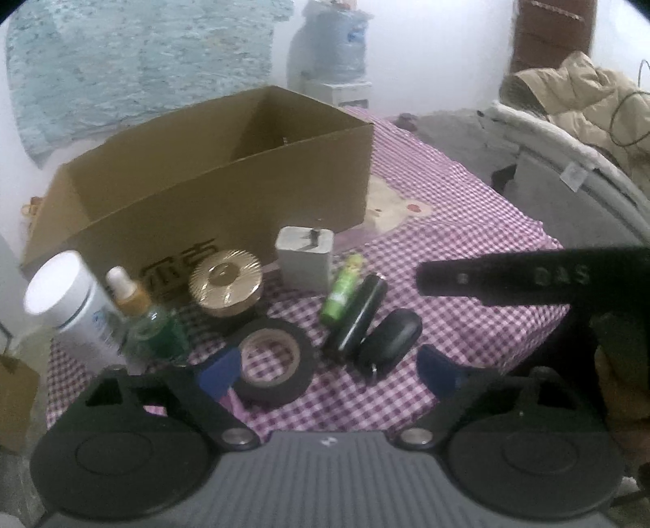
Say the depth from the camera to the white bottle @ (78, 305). 140 millimeters
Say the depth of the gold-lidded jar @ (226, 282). 219 millimeters
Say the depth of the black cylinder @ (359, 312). 236 millimeters
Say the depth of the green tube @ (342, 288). 253 millimeters
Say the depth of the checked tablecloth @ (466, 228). 313 millimeters
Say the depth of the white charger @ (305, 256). 238 millimeters
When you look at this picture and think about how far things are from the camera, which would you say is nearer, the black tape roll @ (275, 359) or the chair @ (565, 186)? The black tape roll
